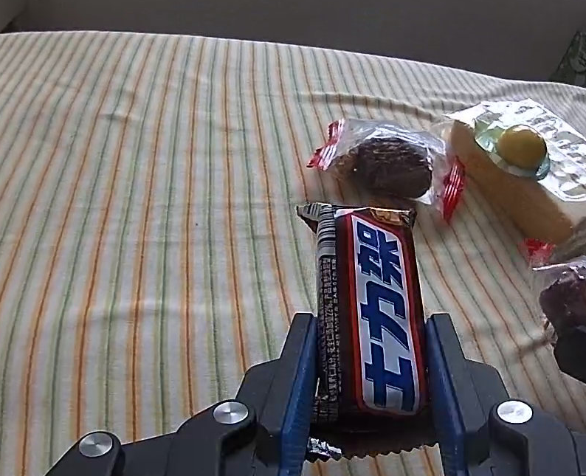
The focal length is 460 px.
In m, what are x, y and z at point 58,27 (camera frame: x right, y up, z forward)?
(-0.417, 0.342, 0.644)

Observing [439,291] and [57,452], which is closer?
[57,452]

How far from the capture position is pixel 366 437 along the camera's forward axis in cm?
9.9

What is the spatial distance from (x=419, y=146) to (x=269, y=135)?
0.266 ft

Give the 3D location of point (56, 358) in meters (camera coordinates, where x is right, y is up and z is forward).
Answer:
(-0.081, -0.040, 0.135)

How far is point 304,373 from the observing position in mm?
95

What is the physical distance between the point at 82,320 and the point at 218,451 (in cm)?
9.7

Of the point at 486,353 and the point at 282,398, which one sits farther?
the point at 486,353

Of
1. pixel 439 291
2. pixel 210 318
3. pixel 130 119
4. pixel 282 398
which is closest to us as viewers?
pixel 282 398

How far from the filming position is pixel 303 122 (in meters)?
0.26

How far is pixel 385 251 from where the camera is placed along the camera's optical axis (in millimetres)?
119

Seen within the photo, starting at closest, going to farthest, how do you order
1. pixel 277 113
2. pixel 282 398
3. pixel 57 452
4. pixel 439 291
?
pixel 282 398 → pixel 57 452 → pixel 439 291 → pixel 277 113

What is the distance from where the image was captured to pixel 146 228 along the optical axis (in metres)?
0.18

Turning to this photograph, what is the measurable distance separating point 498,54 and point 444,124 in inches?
26.39

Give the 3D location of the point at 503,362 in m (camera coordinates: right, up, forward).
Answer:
(0.084, -0.052, 0.166)

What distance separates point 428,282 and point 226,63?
200 mm

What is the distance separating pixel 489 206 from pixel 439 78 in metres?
0.16

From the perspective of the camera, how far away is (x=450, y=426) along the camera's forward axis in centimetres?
7.5

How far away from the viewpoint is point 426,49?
76.9 cm

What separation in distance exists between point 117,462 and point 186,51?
27.9 centimetres

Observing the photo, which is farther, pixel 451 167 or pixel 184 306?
pixel 451 167

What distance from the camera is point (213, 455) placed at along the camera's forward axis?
0.07 metres

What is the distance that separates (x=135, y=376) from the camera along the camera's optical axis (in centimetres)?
13.8
